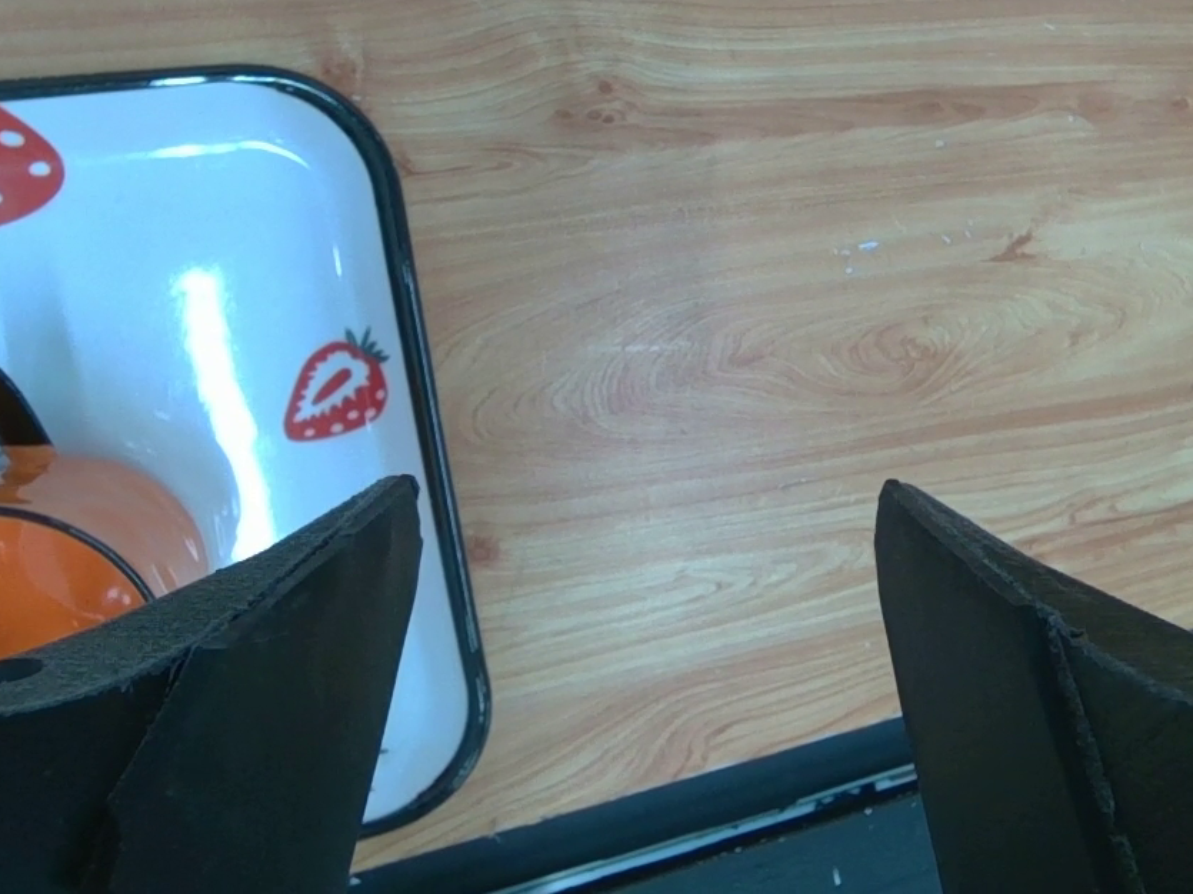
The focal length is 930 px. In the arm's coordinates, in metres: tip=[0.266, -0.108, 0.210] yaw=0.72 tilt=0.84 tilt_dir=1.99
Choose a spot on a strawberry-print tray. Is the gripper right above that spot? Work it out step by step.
Strawberry-print tray: at (115, 232)
Spot straight below the gripper: (476, 397)
Gap right in the picture ≈ -0.116 m
Gap up in the picture ≈ 0.055 m
Picture right, in the arm's axes = (cos(yaw), sin(yaw)) = (cos(0.72), sin(0.72)) = (0.752, 0.659)
Picture up, in the arm's axes = (-sin(yaw), cos(yaw)) = (-0.659, 0.752)
Move = gap right · picture right + gap up · picture up = -0.116 · (0.752, 0.659) + 0.055 · (-0.659, 0.752) = (-0.123, -0.035) m
Goal = tip + move = (0.266, -0.108) + (-0.123, -0.035) = (0.143, -0.143) m
Length of the move = √((-0.123)² + (-0.035)²) = 0.128 m
Lined up (within 0.02 m)? 0.128 ≥ 0.02, so no
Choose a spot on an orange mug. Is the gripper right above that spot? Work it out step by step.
Orange mug: at (26, 517)
Spot straight below the gripper: (476, 397)
Gap right in the picture ≈ -0.120 m
Gap up in the picture ≈ -0.020 m
Picture right, in the arm's axes = (cos(yaw), sin(yaw)) = (cos(0.72), sin(0.72)) = (0.752, 0.659)
Picture up, in the arm's axes = (-sin(yaw), cos(yaw)) = (-0.659, 0.752)
Move = gap right · picture right + gap up · picture up = -0.120 · (0.752, 0.659) + (-0.020) · (-0.659, 0.752) = (-0.077, -0.094) m
Goal = tip + move = (0.266, -0.108) + (-0.077, -0.094) = (0.189, -0.202) m
Length of the move = √((-0.077)² + (-0.094)²) = 0.122 m
Lined up (within 0.02 m)? 0.122 ≥ 0.02, so no
